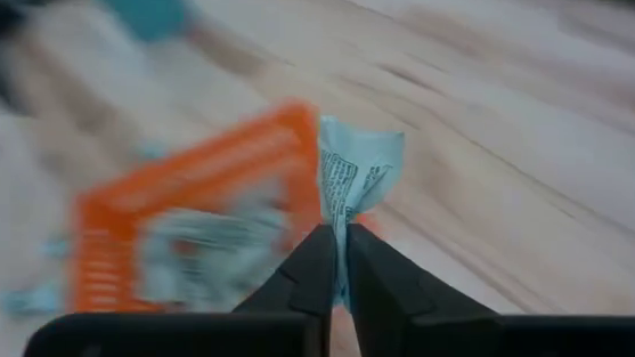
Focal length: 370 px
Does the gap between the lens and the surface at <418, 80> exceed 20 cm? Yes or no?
yes

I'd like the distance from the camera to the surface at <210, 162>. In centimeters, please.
approximately 22.7 cm

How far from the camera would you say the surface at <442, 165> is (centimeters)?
approximately 24.6 cm

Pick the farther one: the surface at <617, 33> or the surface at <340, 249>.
the surface at <617, 33>

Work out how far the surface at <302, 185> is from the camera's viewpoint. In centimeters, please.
approximately 25.4 cm

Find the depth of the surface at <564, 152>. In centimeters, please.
approximately 23.5 cm

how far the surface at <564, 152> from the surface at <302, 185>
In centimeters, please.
approximately 16.6 cm

